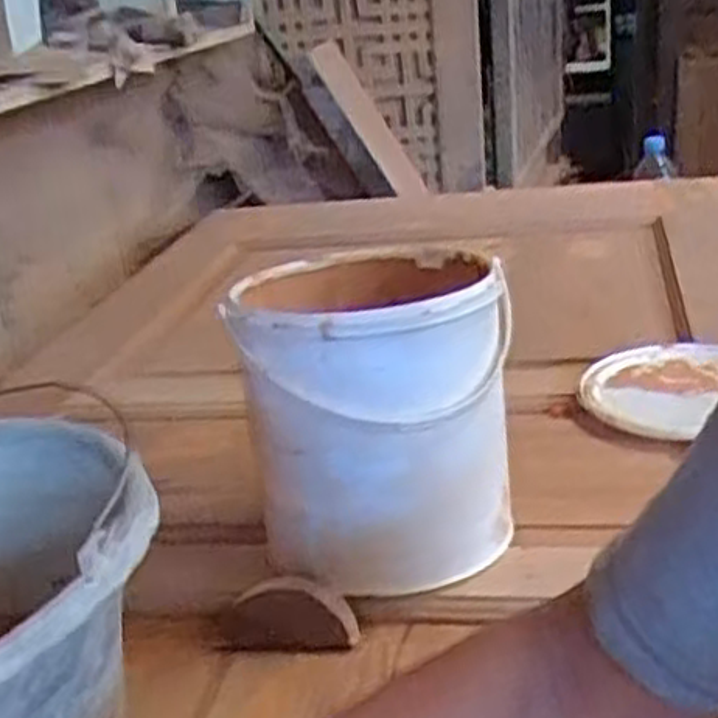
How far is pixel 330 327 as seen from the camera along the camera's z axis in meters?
0.589

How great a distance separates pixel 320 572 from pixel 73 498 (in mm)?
163

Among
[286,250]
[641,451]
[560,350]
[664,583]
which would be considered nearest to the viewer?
[664,583]

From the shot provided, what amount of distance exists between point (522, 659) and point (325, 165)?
170.1 cm

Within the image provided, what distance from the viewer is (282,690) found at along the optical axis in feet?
1.925

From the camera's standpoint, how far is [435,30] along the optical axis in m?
2.197

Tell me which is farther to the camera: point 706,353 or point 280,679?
point 706,353

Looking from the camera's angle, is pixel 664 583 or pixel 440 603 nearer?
pixel 664 583

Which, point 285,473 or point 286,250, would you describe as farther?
point 286,250

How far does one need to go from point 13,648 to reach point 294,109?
1.633 metres

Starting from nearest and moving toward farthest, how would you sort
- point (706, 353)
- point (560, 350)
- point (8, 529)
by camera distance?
point (8, 529)
point (706, 353)
point (560, 350)

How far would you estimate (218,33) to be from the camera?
1.687m

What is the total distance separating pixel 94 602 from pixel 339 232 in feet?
3.968

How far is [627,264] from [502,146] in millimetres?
1137

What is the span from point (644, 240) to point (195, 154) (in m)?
1.042

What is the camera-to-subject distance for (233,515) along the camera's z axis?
796 mm

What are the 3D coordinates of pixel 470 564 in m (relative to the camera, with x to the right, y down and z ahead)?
(0.072, 0.134, 0.652)

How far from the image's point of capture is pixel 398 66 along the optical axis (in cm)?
215.9

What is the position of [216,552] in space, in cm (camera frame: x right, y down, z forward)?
(-10.3, 14.0, 72.6)

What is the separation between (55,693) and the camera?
450 millimetres

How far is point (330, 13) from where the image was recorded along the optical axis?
2.132m

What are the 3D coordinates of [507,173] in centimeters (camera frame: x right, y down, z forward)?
(36.5, -45.5, 250.6)

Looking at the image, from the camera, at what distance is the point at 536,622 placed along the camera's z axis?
38.0cm
